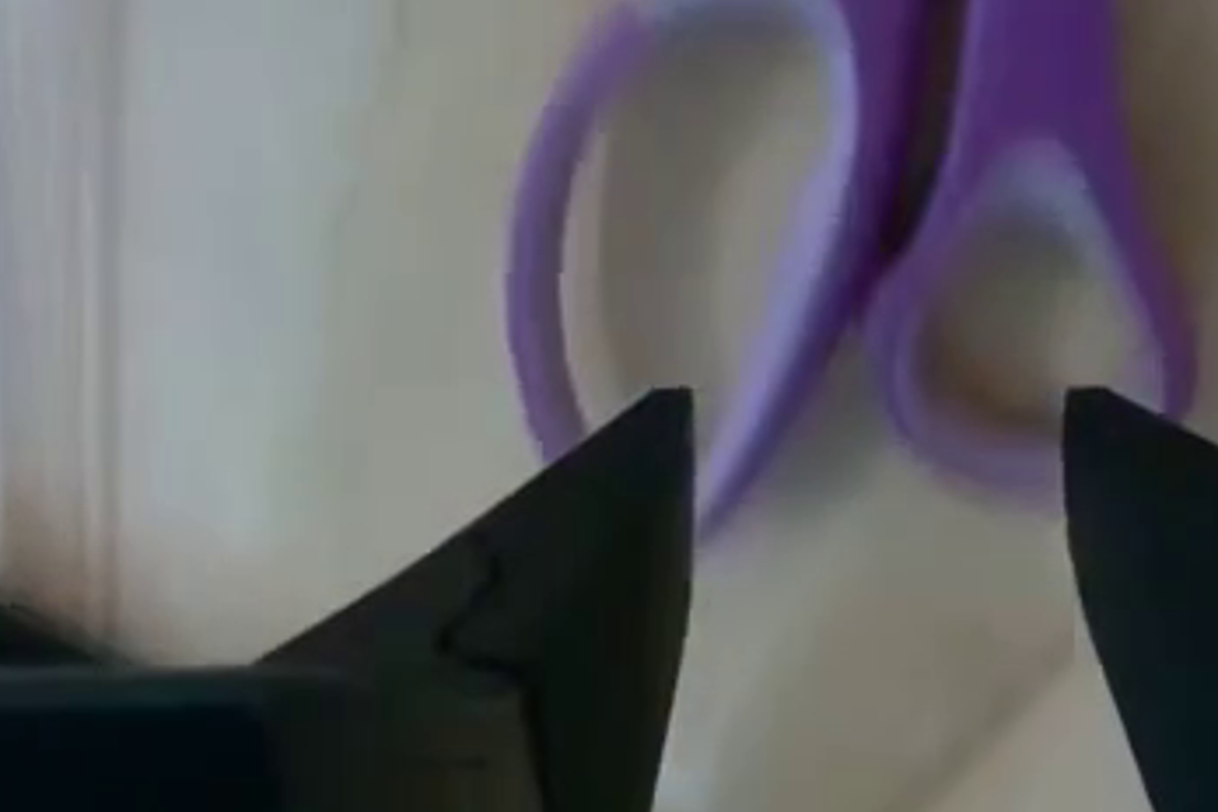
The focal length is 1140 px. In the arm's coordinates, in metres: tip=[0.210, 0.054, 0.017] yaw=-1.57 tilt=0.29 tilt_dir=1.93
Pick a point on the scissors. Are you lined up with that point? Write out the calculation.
Scissors: at (852, 201)
Going straight down, the gripper lands at: (916, 336)
Offset right in the picture ≈ -0.007 m
Offset up in the picture ≈ 0.017 m
Picture right, in the arm's axes = (cos(yaw), sin(yaw)) = (cos(-1.57), sin(-1.57)) = (0.001, -1.000)
Picture up, in the arm's axes = (-sin(yaw), cos(yaw)) = (1.000, 0.001)
Move = offset right × picture right + offset up × picture up = -0.007 × (0.001, -1.000) + 0.017 × (1.000, 0.001) = (0.017, 0.007) m
Goal = tip + move = (0.210, 0.054) + (0.017, 0.007) = (0.227, 0.061) m
Length of the move = √(0.017² + 0.007²) = 0.018 m
Lined up (within 0.02 m)? 0.018 < 0.02, so yes
